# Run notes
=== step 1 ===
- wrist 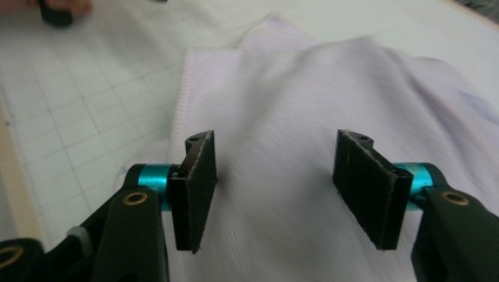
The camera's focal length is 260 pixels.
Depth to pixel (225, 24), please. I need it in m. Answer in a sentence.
The range from the camera to pixel (225, 24) is 0.278 m.
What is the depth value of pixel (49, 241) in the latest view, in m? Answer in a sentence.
Judging by eye, pixel (49, 241) in the latest view is 0.148 m from the camera.
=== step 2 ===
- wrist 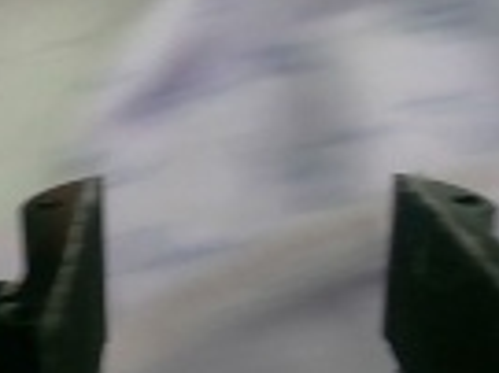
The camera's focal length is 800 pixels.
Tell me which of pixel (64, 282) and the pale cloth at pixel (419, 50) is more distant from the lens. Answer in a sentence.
As for pixel (64, 282) and the pale cloth at pixel (419, 50), the farther away is the pale cloth at pixel (419, 50).
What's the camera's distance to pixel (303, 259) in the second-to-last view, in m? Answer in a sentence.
The estimated depth of pixel (303, 259) in the second-to-last view from the camera is 0.144 m.
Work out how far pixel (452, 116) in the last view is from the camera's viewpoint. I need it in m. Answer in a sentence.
The camera's distance to pixel (452, 116) in the last view comes out to 0.234 m.
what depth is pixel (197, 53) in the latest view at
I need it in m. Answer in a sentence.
From the lens, pixel (197, 53) in the latest view is about 0.274 m away.
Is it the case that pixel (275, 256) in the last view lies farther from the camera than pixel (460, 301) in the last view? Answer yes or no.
yes
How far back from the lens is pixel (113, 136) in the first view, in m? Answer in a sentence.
The camera's distance to pixel (113, 136) in the first view comes out to 0.189 m.
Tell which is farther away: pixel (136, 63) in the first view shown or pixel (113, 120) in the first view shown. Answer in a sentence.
Of pixel (136, 63) in the first view shown and pixel (113, 120) in the first view shown, the one sitting further away is pixel (136, 63) in the first view shown.
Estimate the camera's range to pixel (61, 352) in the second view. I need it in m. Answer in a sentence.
The camera's distance to pixel (61, 352) in the second view comes out to 0.077 m.
